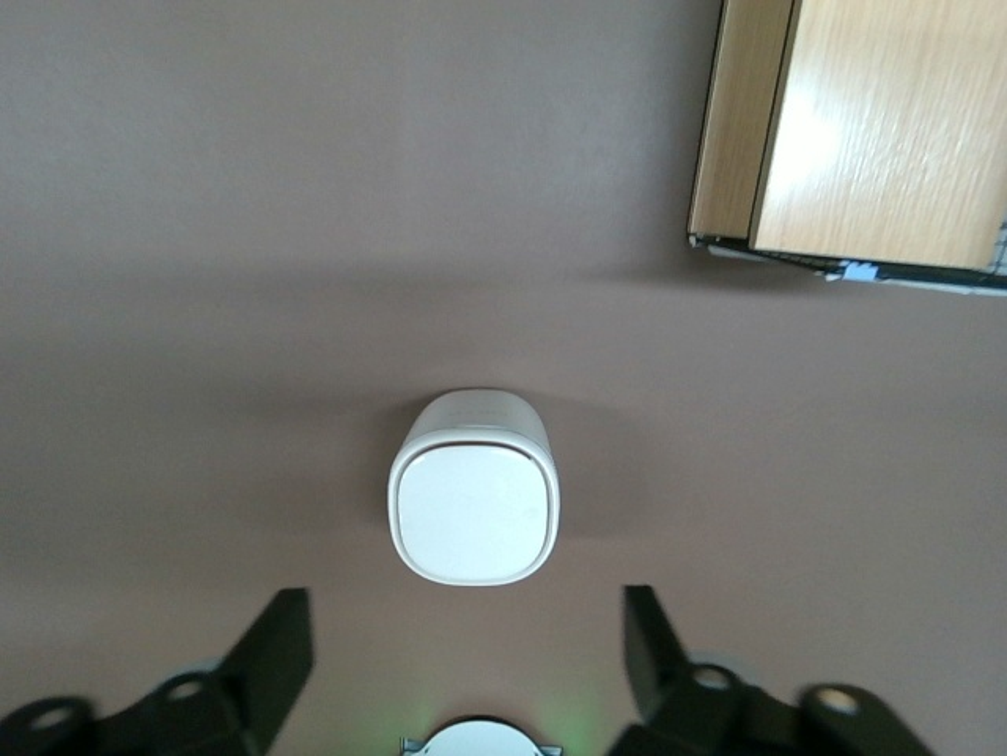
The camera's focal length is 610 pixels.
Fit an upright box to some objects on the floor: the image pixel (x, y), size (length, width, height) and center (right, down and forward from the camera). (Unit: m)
- white plastic container: [474, 495], [0.132, 0.129, 0.135], [-0.022, 0.084, 0.534] m

